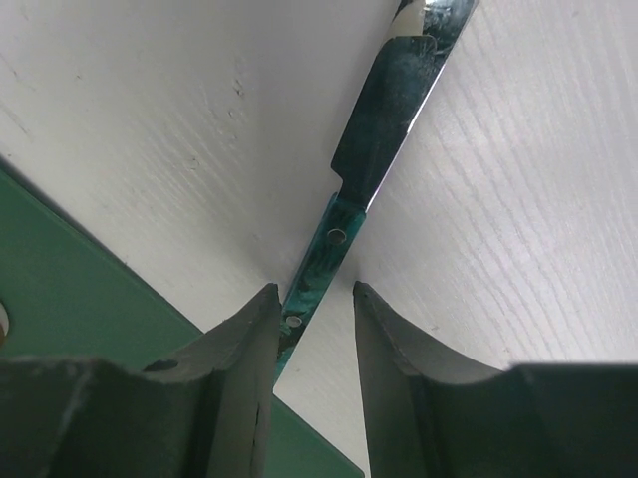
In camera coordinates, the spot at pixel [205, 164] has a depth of 12.8 cm.
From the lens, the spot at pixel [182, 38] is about 10.6 cm away.
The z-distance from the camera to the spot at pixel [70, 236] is 15.0 cm.
